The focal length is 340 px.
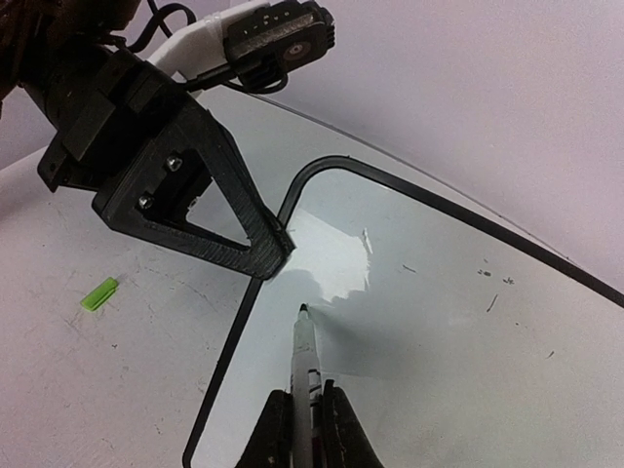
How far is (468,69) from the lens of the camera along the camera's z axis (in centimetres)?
43.1

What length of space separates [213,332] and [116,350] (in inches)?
3.51

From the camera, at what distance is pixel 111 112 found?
0.101m

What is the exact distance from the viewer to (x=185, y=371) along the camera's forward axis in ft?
0.819

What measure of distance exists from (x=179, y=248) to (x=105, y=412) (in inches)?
7.27

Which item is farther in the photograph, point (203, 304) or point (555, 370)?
point (203, 304)

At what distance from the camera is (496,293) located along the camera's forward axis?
0.115 metres

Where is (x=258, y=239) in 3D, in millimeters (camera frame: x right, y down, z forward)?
(-19, 1, 137)

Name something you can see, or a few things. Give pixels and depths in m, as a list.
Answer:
- marker (304, 366): 0.101 m

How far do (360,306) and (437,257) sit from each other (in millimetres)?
36

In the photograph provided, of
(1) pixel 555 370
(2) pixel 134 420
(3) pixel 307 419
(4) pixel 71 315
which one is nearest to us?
(3) pixel 307 419

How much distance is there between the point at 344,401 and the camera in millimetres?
83

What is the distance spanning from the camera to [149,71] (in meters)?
0.107

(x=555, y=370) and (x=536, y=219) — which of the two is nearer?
(x=555, y=370)

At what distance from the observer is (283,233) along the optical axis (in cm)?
14.0

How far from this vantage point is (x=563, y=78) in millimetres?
346

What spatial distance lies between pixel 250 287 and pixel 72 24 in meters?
0.164

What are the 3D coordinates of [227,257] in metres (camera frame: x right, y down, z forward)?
(-0.032, 0.009, 0.138)
